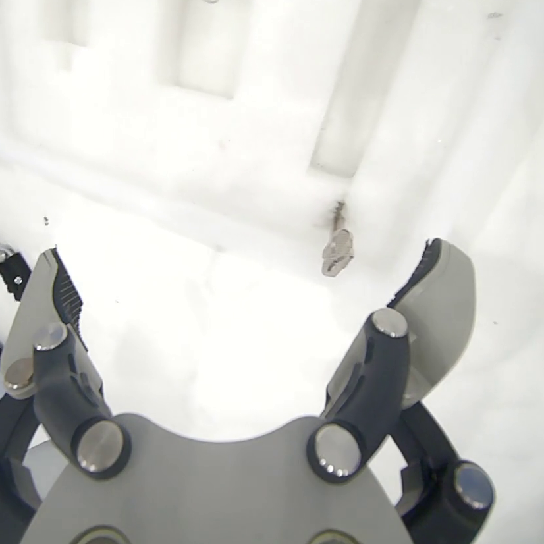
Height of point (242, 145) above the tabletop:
0.030 m
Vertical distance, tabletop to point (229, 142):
0.030 m
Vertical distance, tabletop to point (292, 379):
0.000 m
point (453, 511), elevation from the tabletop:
0.150 m
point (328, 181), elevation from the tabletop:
0.029 m
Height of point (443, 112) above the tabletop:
0.029 m
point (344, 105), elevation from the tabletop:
0.029 m
